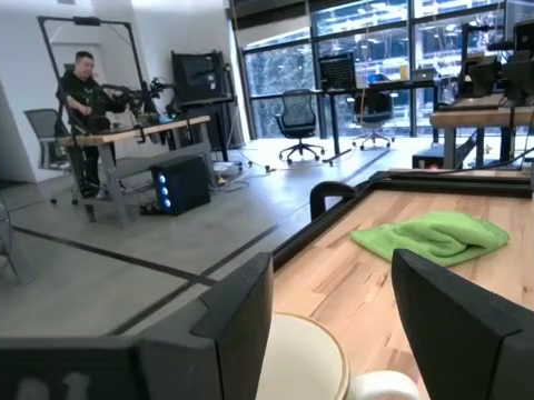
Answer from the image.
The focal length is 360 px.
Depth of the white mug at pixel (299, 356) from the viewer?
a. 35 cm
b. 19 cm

b

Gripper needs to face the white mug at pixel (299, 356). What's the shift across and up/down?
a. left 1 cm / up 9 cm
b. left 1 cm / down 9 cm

b

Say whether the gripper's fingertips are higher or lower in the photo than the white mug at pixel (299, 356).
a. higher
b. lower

a

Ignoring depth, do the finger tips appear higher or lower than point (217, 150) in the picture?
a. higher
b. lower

b

